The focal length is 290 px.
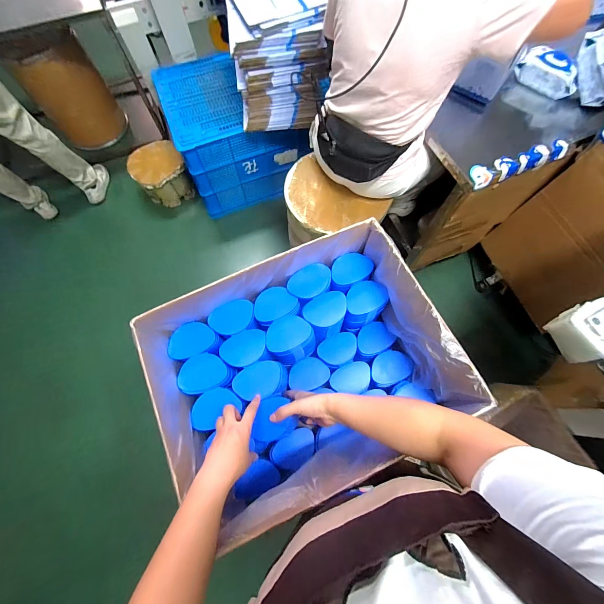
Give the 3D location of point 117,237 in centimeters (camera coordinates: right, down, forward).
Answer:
(-112.6, -39.7, 177.9)

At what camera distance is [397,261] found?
534mm

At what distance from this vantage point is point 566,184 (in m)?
1.044

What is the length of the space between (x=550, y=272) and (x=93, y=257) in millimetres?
2363

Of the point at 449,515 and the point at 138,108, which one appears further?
the point at 138,108

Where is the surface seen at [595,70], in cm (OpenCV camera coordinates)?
(88.7, -69.9, 87.9)

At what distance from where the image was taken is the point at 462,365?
0.466 metres

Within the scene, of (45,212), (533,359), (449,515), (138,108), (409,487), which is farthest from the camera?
(138,108)

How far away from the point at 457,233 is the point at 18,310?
2208mm

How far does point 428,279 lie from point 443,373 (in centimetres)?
136.9

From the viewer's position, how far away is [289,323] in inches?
23.68

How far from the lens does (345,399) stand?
0.471 meters

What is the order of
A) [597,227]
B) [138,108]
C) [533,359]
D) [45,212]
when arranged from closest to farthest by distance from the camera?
1. [597,227]
2. [533,359]
3. [45,212]
4. [138,108]

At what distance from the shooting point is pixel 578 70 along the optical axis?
3.012ft

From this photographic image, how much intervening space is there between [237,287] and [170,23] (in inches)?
56.36

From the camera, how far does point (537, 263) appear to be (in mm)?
1248

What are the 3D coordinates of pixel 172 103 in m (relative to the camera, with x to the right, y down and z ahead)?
(-0.584, -0.898, 1.316)

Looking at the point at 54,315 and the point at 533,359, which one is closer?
the point at 533,359

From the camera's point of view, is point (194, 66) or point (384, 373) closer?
point (384, 373)

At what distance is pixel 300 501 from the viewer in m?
0.411

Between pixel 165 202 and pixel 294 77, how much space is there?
1.000 m

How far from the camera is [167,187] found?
1.574 m

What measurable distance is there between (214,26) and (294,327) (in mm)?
1908
